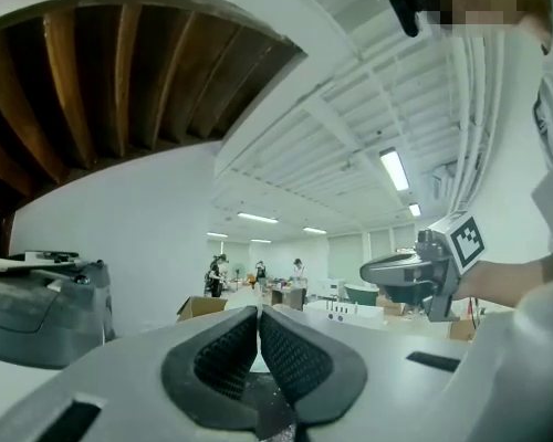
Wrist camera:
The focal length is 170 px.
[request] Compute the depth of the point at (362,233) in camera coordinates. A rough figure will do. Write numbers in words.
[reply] five hundred eighty-two centimetres
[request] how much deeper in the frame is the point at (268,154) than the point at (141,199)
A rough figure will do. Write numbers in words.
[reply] one hundred eleven centimetres
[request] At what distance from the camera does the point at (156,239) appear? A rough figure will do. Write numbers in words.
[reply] one hundred eighteen centimetres
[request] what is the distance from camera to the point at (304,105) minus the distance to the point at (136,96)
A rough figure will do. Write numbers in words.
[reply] fifty-five centimetres
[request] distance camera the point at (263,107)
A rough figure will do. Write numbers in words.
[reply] one hundred twenty-two centimetres
